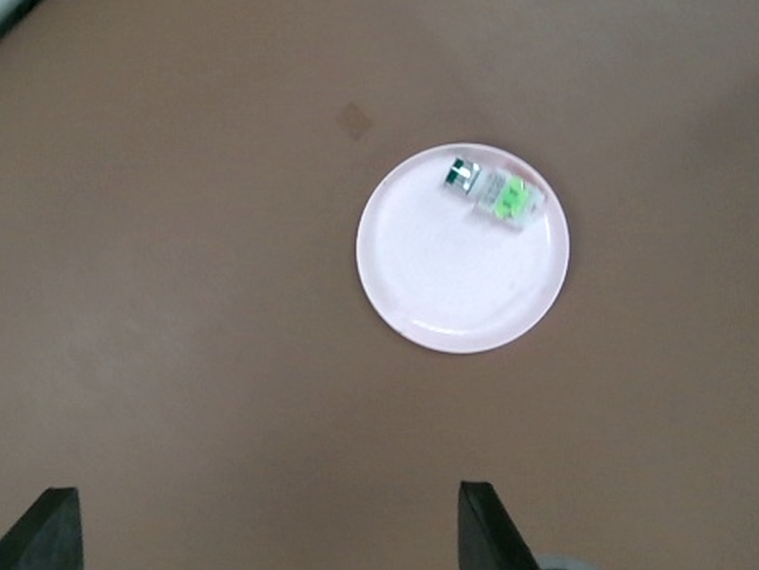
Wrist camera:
gripper-frame offset to the plate at (x=461, y=281)?
[a] 143 millimetres to the right, 4 millimetres up and 417 millimetres forward
[b] 143 millimetres to the left, 4 millimetres up and 417 millimetres forward
Answer: [a] 143 millimetres to the right, 4 millimetres up and 417 millimetres forward
